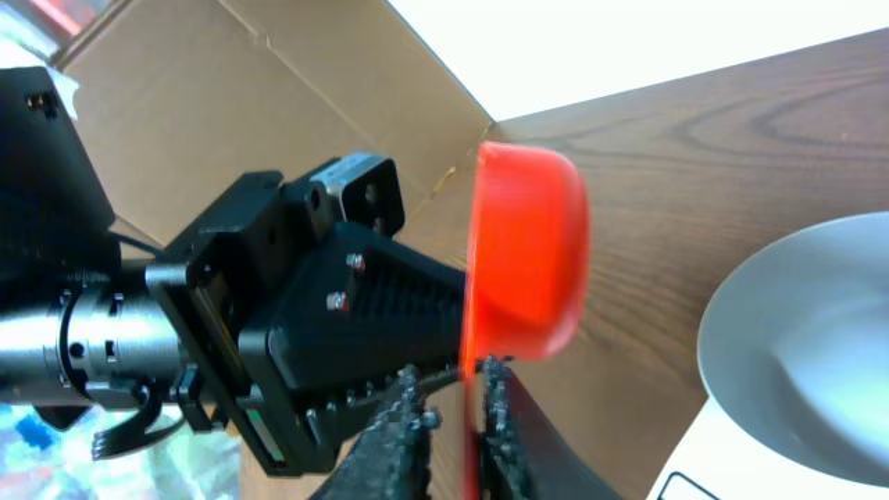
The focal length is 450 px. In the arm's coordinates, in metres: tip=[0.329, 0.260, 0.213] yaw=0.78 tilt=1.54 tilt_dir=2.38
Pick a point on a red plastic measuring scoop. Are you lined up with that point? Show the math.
Red plastic measuring scoop: pixel (529, 227)
Spot straight below the gripper: below the picture
Offset right in the picture ≈ 0.036 m
Offset up in the picture ≈ 0.025 m
Picture right, in the arm's axes = (cos(yaw), sin(yaw)) = (cos(0.78), sin(0.78)) = (0.711, 0.703)
Picture up, in the arm's axes = (-sin(yaw), cos(yaw)) = (-0.703, 0.711)
Move = offset right × picture right + offset up × picture up = 0.036 × (0.711, 0.703) + 0.025 × (-0.703, 0.711) = (0.008, 0.043) m
Goal = tip + move = (0.329, 0.260) + (0.008, 0.043) = (0.337, 0.303) m
Distance to move = √(0.008² + 0.043²) = 0.044 m
Lined up (within 0.02 m)? 0.044 ≥ 0.02, so no
